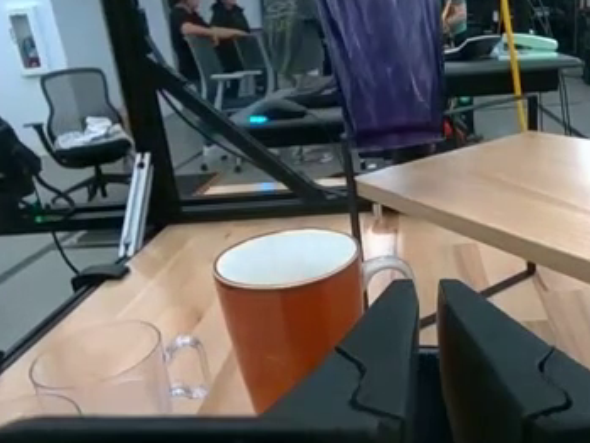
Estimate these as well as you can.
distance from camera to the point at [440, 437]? The point at [440, 437] lies at roughly 300 mm from the camera.
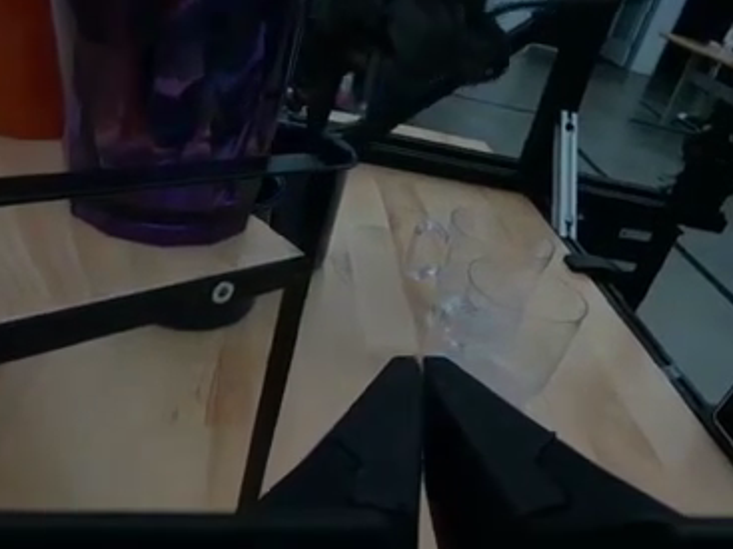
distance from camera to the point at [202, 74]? The point at [202, 74] lies at roughly 175 mm from the camera.
